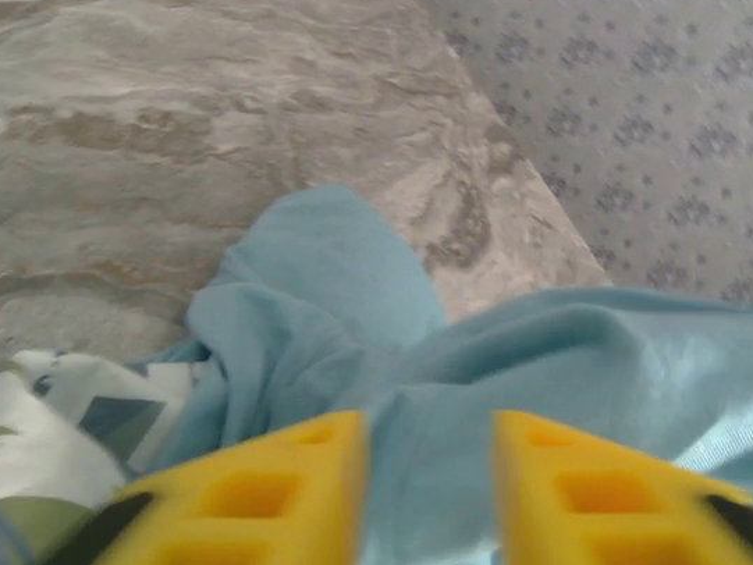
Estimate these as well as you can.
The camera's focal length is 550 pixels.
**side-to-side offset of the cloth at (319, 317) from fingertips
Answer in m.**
left 0.06

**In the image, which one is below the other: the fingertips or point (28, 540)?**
point (28, 540)

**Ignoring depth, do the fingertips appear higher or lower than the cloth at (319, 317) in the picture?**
lower

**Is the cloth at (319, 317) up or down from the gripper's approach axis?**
down

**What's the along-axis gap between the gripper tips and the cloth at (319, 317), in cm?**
20

